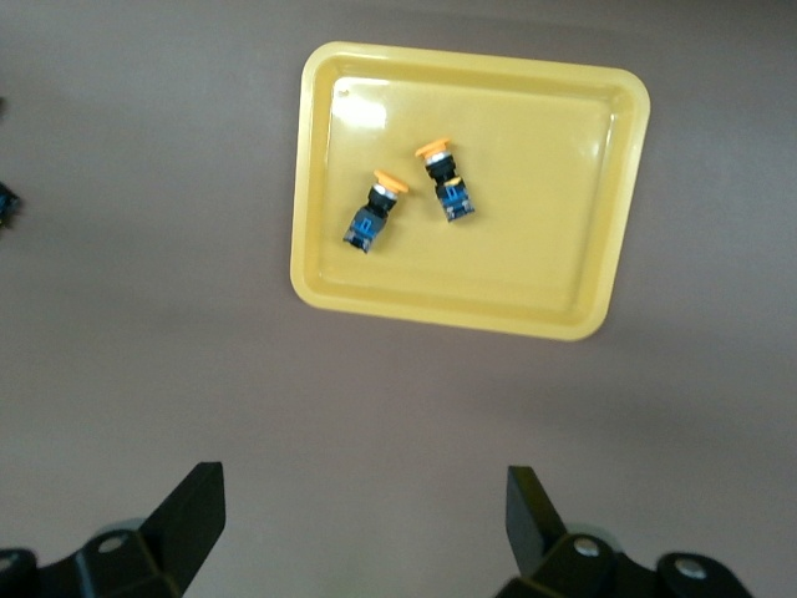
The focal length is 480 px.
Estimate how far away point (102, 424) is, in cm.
61.5
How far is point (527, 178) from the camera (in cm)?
49.9
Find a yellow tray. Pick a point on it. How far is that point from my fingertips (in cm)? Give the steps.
Where the fingertips would meet: pixel (369, 476), depth ≈ 16.4 cm
Yellow tray: pixel (546, 133), depth ≈ 48.7 cm
Forward = object depth - fingertip depth = 48.7 - 16.4 = 32.3 cm
Right of the fingertips ≈ 15.7 cm
Down from the fingertips ≈ -22.9 cm
Distance = √(forward² + right² + down²) = √(32.3² + 15.7² + (-22.9)²) = 42.6 cm
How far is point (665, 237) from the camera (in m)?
0.498
